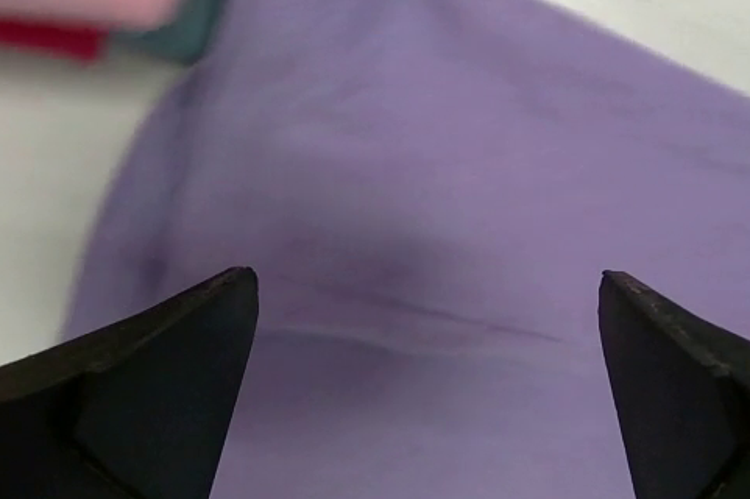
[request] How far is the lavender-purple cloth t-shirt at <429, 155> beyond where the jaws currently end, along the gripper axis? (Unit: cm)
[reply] Roughly 8.7 cm ahead of the tips.
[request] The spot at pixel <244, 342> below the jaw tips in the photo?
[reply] Yes.
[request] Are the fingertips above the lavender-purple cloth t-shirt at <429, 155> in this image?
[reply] No.
